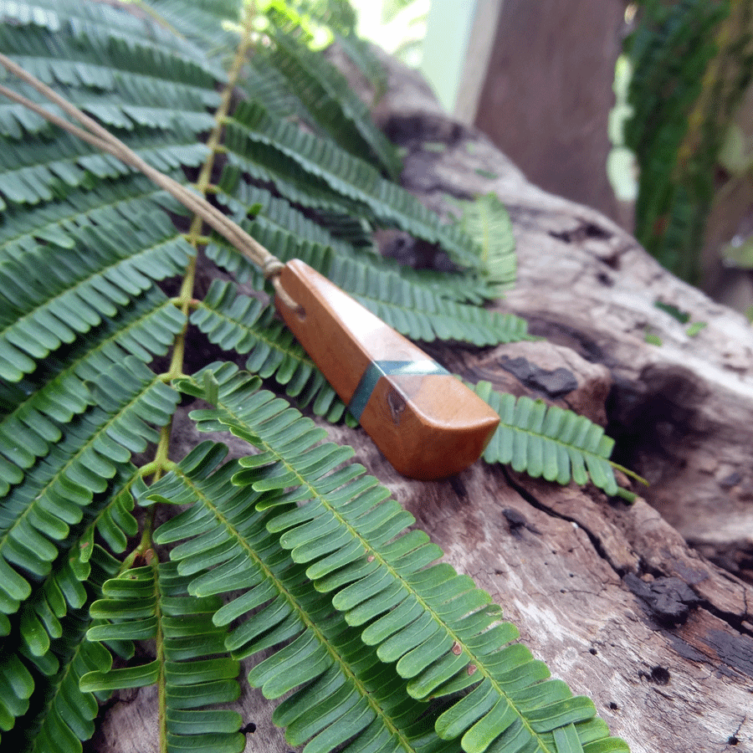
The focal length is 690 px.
How far away from the viewer does the fern frond located at (x=382, y=289) sit in centimetres? No need to be exact.
13 cm
Checking: how far is the wooden pendant located at (x=386, y=380) from my camera right now in centimetres? No need to be exact.
10 cm
Which one is less deep in the scene, the green fern leaf located at (x=322, y=236) or the green resin stripe?
the green resin stripe
Say which is nearer to the lens: the surface at (x=285, y=465) or the surface at (x=712, y=418).
the surface at (x=285, y=465)
the depth at the surface at (x=64, y=323) in centimetres? No need to be exact.
10 cm
how far away is the surface at (x=76, y=369) from the camera in this shot
I need it in centimetres. No need to be exact.
10 cm
